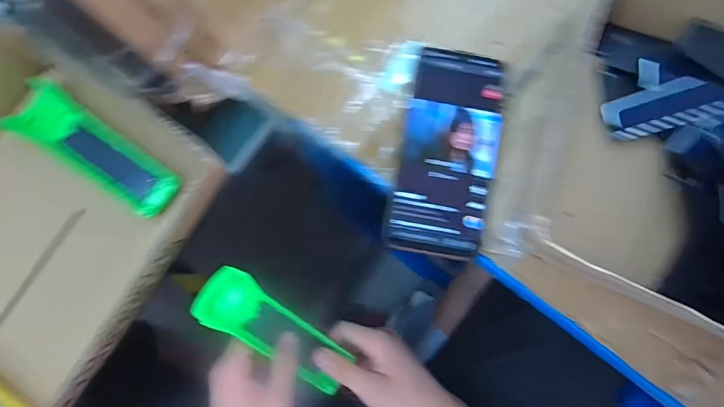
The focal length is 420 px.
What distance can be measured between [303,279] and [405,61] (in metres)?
0.82

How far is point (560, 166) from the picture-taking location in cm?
35.5

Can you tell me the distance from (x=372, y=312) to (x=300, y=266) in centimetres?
22.2

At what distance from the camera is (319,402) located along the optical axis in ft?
1.47

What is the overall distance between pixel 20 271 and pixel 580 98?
0.52 metres

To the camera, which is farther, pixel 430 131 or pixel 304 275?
pixel 304 275

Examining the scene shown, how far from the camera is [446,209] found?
0.32 meters

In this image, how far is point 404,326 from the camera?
771 millimetres

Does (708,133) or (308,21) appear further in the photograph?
(308,21)

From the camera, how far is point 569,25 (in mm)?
346

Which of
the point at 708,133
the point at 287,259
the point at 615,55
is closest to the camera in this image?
the point at 708,133

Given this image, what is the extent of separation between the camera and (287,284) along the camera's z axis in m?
1.07

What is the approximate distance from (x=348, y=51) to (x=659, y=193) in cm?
27.4

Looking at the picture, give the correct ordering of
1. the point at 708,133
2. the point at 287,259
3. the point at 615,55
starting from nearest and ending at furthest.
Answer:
the point at 708,133 → the point at 615,55 → the point at 287,259

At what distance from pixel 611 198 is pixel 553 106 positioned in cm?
8.9

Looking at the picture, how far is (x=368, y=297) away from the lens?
109.1cm

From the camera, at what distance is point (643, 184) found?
1.091ft

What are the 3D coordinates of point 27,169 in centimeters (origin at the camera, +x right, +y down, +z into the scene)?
(-30.8, -3.1, 38.4)

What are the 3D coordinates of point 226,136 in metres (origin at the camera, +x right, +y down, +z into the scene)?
(-0.128, -0.063, 0.393)

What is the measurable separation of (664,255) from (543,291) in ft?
0.31

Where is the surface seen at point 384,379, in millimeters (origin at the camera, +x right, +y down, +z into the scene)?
(21, 168, 396)

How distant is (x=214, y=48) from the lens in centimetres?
33.0

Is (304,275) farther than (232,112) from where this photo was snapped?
Yes
